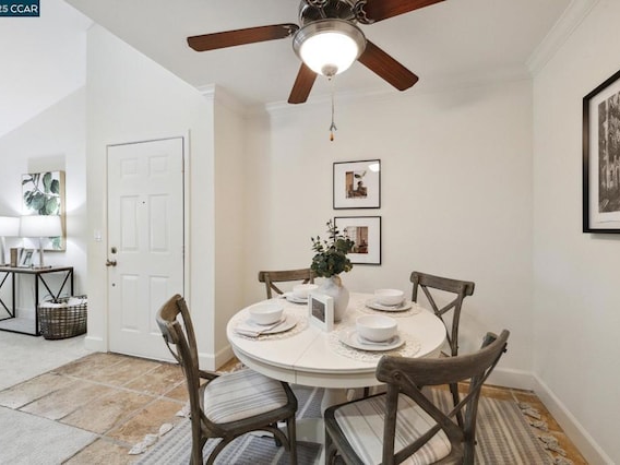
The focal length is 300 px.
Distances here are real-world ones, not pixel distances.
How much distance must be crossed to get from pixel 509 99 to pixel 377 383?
7.72 feet

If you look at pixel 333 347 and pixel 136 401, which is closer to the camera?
pixel 333 347

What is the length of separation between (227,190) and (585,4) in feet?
8.86

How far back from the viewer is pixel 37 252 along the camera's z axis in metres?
4.04

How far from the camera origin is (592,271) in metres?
1.55

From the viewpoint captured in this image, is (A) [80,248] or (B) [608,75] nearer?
(B) [608,75]

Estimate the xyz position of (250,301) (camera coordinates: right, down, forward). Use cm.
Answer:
(-59, 70, 307)

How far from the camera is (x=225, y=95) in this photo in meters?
2.72

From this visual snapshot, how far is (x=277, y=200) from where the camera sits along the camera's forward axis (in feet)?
9.76

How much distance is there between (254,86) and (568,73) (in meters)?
2.22

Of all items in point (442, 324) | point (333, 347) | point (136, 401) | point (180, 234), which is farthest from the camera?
point (180, 234)

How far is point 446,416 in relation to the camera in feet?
3.13

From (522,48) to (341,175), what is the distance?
1.56 m

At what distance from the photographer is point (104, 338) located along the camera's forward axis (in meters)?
3.08

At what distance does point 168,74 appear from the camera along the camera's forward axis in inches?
112

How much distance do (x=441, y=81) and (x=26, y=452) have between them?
144 inches

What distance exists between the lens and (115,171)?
302 centimetres

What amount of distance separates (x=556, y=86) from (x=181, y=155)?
114 inches

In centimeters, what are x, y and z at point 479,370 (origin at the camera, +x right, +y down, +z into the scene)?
(53, 43, 91)

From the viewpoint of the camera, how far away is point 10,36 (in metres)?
3.01

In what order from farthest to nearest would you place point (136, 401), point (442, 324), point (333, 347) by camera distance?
point (136, 401) > point (442, 324) > point (333, 347)

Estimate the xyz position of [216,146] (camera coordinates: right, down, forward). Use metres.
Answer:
(-0.82, -0.76, 2.70)

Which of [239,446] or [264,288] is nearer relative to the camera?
[239,446]
